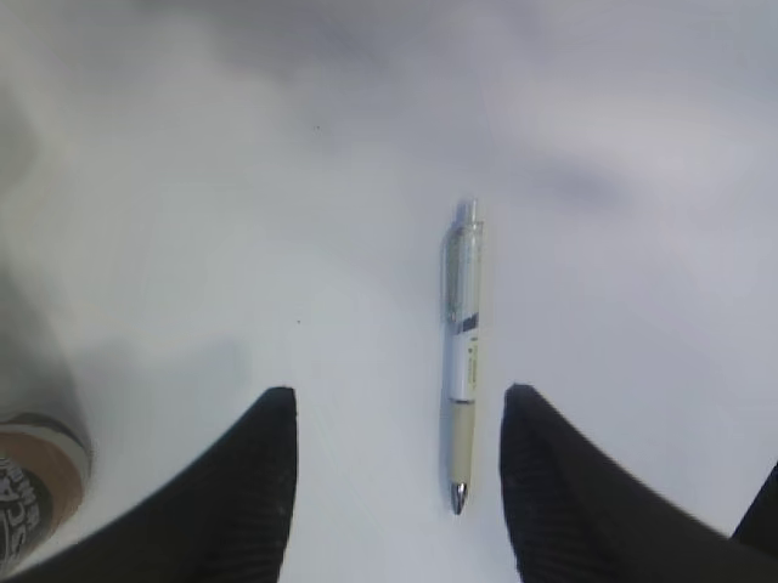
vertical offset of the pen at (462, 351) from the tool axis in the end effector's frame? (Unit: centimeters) 5.9 centimeters down
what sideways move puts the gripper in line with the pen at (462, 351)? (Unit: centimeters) 3.0 centimeters right
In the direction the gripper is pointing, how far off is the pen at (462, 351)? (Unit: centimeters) about 14.1 centimeters
